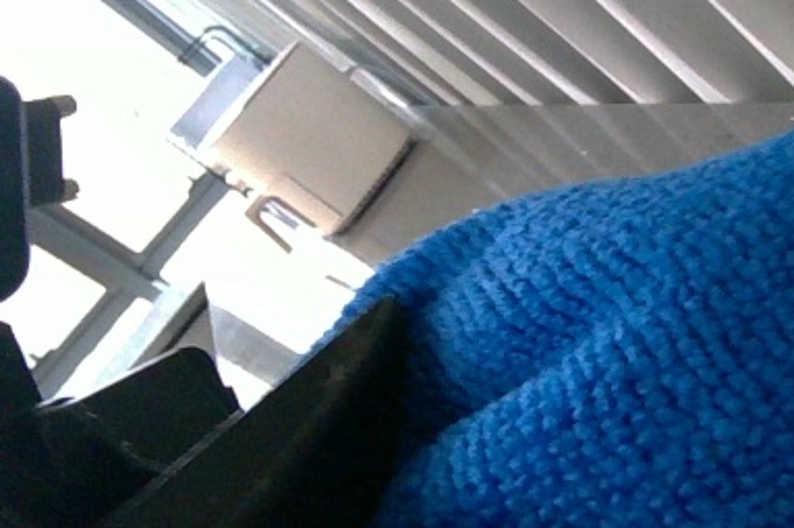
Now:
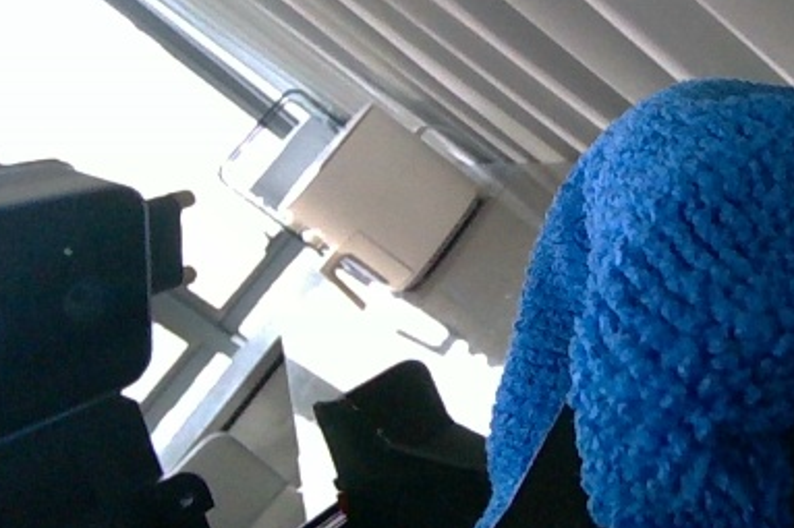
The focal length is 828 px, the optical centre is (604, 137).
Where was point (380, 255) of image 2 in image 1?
[307, 199]
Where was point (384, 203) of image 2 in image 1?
[312, 145]
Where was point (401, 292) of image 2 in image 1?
[330, 237]
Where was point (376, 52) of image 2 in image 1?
out of view
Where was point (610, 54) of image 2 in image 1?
out of view
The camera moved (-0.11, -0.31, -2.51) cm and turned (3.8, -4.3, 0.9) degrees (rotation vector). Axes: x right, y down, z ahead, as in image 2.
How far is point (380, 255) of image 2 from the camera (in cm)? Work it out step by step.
In image 1: (307, 199)
Lens distortion: small
Corrected for the turn = (307, 199) rotated by (-3.8, 4.3, -0.9) degrees = (375, 257)
Disparity in x = 375 - 380 = -5 px, too small to triangulate
Depth by eye ≈ 142.8 cm
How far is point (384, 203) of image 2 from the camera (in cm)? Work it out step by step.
In image 1: (312, 145)
Lens distortion: small
Corrected for the turn = (312, 145) rotated by (-3.8, 4.3, -0.9) degrees = (380, 203)
Disparity in x = 380 - 384 = -4 px, too small to triangulate
Depth by eye ≈ 144.6 cm
